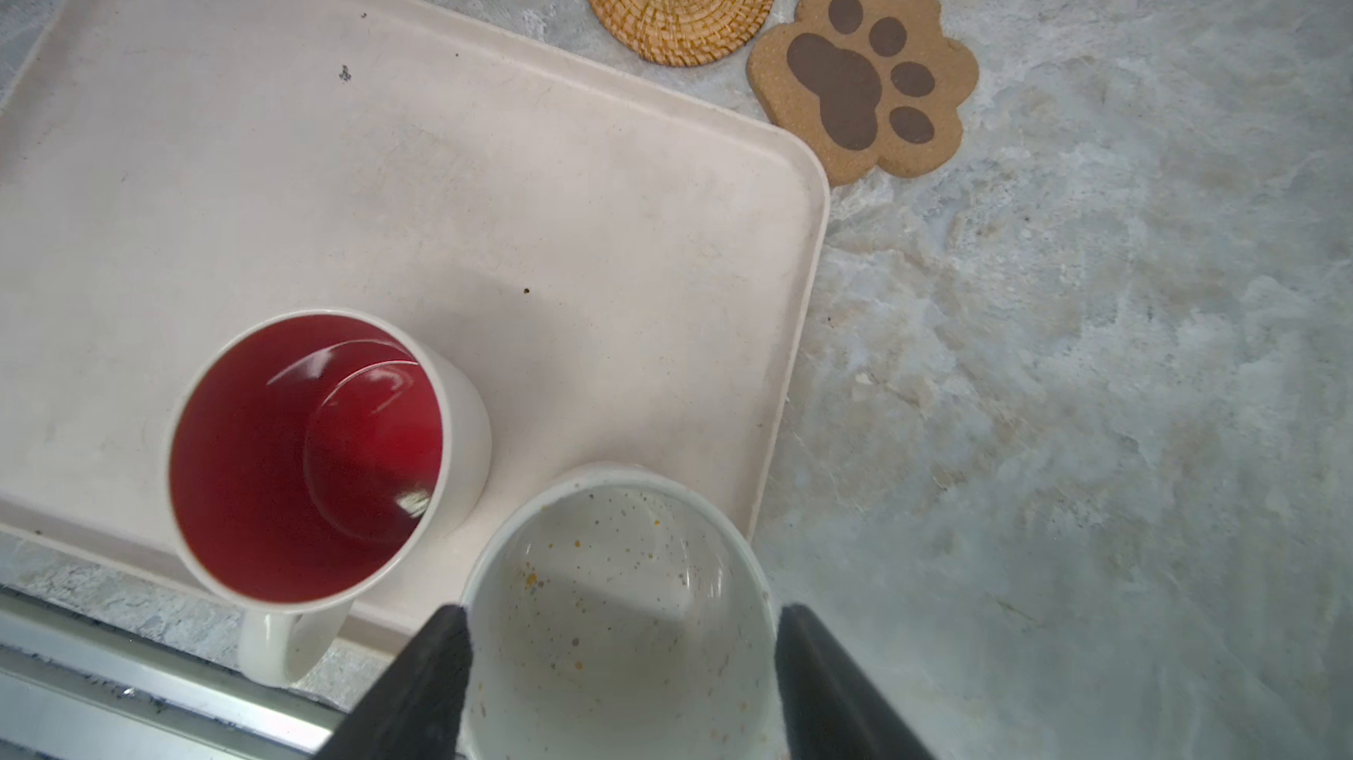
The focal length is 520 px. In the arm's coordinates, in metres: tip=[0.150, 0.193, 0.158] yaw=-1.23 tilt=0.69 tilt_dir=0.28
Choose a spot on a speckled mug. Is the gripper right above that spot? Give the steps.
Speckled mug: at (610, 556)
Where the gripper would land: (601, 533)
Gap right in the picture ~ 0.004 m
Gap up in the picture ~ -0.010 m
Picture right, in the arm's axes = (cos(yaw), sin(yaw)) = (cos(-1.23), sin(-1.23)) = (0.334, -0.942)
Picture up, in the arm's axes = (-sin(yaw), cos(yaw)) = (0.942, 0.334)
Move = gap right * picture right + gap up * picture up = 0.004 * (0.334, -0.942) + (-0.010) * (0.942, 0.334) = (-0.008, -0.007) m
New position = tip + move = (0.150, 0.193) + (-0.008, -0.007) = (0.142, 0.186) m
Length of the move = sqrt((-0.008)**2 + (-0.007)**2) = 0.011 m
Lined up (within 0.02 m)? 0.011 < 0.02, so yes
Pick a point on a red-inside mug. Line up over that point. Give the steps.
Red-inside mug: at (305, 450)
Where the gripper would land: (601, 533)
Gap right in the picture ~ -0.126 m
Gap up in the picture ~ 0.033 m
Picture right, in the arm's axes = (cos(yaw), sin(yaw)) = (cos(-1.23), sin(-1.23)) = (0.334, -0.942)
Picture up, in the arm's axes = (-sin(yaw), cos(yaw)) = (0.942, 0.334)
Move = gap right * picture right + gap up * picture up = -0.126 * (0.334, -0.942) + 0.033 * (0.942, 0.334) = (-0.011, 0.130) m
New position = tip + move = (0.150, 0.193) + (-0.011, 0.130) = (0.139, 0.323) m
Length of the move = sqrt((-0.011)**2 + 0.130**2) = 0.130 m
Lined up to begin with (within 0.02 m)? 0.130 >= 0.02, so no
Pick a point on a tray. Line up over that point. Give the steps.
Tray: at (320, 152)
Where the gripper would land: (601, 533)
Gap right in the picture ~ -0.139 m
Gap up in the picture ~ 0.168 m
Picture right, in the arm's axes = (cos(yaw), sin(yaw)) = (cos(-1.23), sin(-1.23)) = (0.334, -0.942)
Picture up, in the arm's axes = (-sin(yaw), cos(yaw)) = (0.942, 0.334)
Move = gap right * picture right + gap up * picture up = -0.139 * (0.334, -0.942) + 0.168 * (0.942, 0.334) = (0.112, 0.187) m
New position = tip + move = (0.150, 0.193) + (0.112, 0.187) = (0.262, 0.380) m
Length of the move = sqrt(0.112**2 + 0.187**2) = 0.218 m
Lined up to begin with (within 0.02 m)? 0.218 >= 0.02, so no
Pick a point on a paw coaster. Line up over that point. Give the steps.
Paw coaster: at (864, 73)
Where the gripper would land: (601, 533)
Gap right in the picture ~ 0.141 m
Gap up in the picture ~ 0.219 m
Picture right, in the arm's axes = (cos(yaw), sin(yaw)) = (cos(-1.23), sin(-1.23)) = (0.334, -0.942)
Picture up, in the arm's axes = (-sin(yaw), cos(yaw)) = (0.942, 0.334)
Move = gap right * picture right + gap up * picture up = 0.141 * (0.334, -0.942) + 0.219 * (0.942, 0.334) = (0.253, -0.060) m
New position = tip + move = (0.150, 0.193) + (0.253, -0.060) = (0.403, 0.133) m
Length of the move = sqrt(0.253**2 + (-0.060)**2) = 0.260 m
Lined up to begin with (within 0.02 m)? 0.260 >= 0.02, so no
